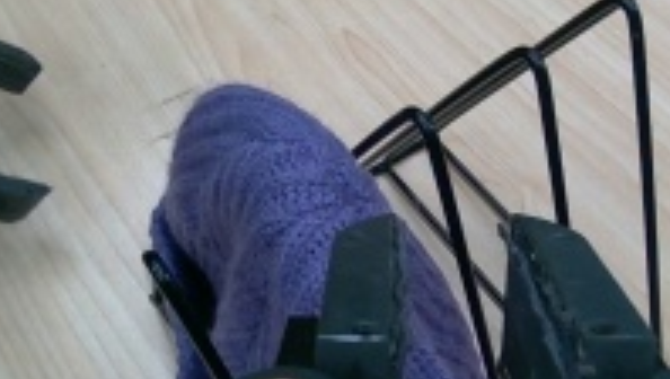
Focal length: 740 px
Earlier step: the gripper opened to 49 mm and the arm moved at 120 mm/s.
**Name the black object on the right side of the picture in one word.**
Rack

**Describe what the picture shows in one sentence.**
A purple knitted item sits against a black wire rack on a light wood surface, with dark gripper fingers in front of it.

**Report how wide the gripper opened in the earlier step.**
49 mm

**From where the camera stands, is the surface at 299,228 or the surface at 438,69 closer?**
surface at 299,228

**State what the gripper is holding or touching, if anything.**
Apparently the purple knitted item

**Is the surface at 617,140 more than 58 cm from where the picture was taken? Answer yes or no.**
no

